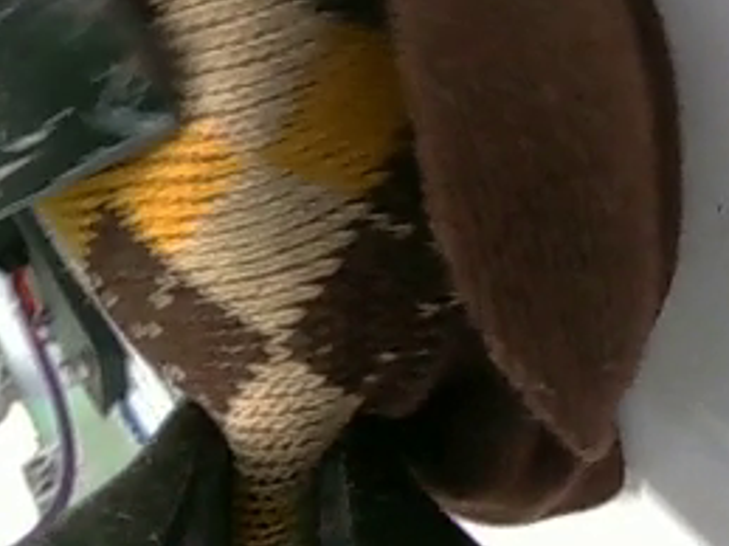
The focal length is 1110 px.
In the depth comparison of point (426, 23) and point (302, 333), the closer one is point (426, 23).
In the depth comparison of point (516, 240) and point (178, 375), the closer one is point (516, 240).
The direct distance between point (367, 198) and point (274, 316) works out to 14mm.
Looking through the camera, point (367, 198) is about 100mm away.
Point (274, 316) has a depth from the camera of 103mm.
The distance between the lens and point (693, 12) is 95mm.
